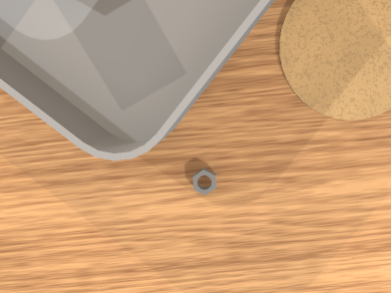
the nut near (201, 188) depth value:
35.2 cm
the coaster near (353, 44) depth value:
33.7 cm
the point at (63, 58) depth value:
35.1 cm
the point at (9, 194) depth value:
36.7 cm
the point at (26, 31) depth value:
35.0 cm
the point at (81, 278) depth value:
37.2 cm
